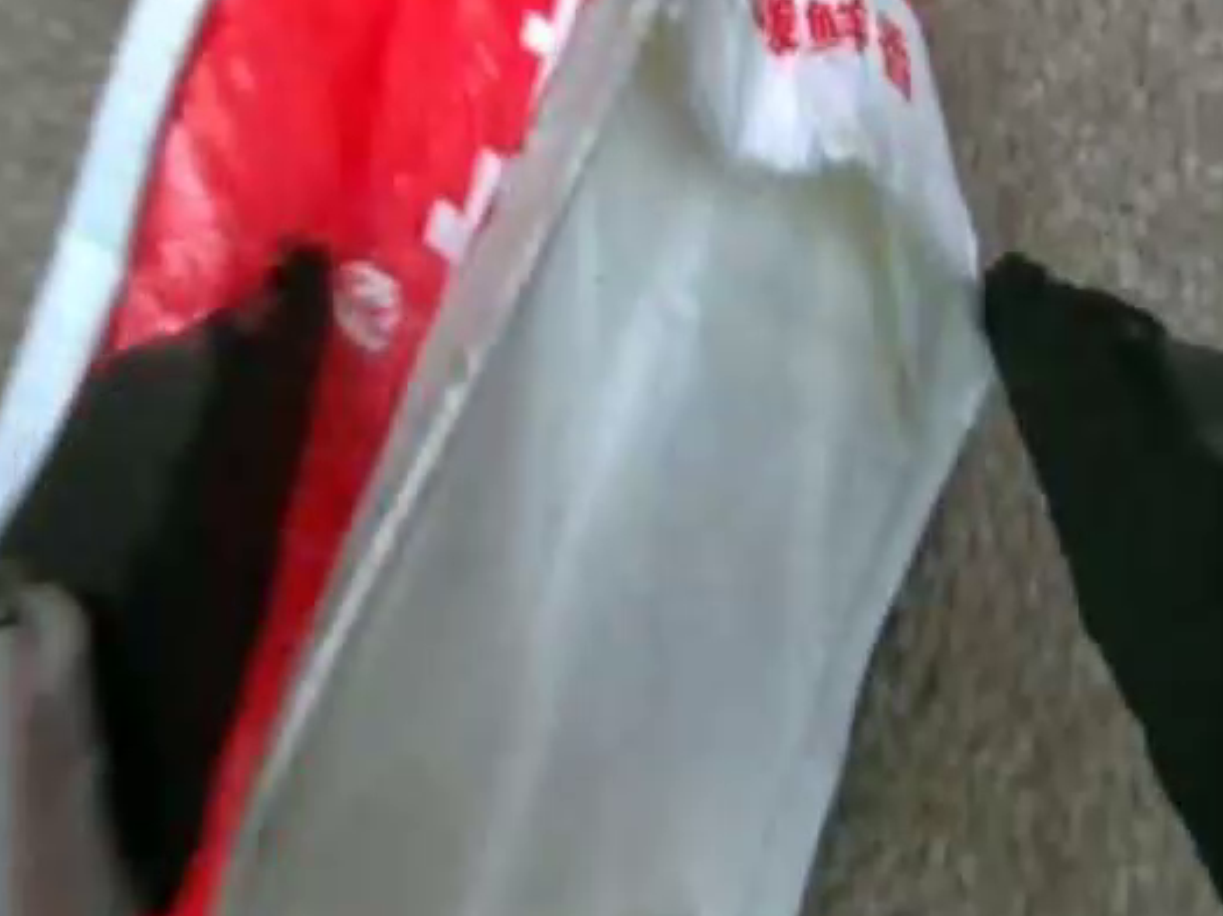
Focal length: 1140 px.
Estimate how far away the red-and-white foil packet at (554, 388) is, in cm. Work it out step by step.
Actual size ≈ 9.8 cm
Endpoints: (66, 219), (926, 517)
Apparent size = √((926 − 66)² + (517 − 219)²) = 910 px
Depth = focal length × actual size / apparent size = 1140 × 9.8 / 910 = 12.3 cm
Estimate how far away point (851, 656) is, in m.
0.12
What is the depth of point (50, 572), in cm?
7.9
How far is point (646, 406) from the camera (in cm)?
11.2
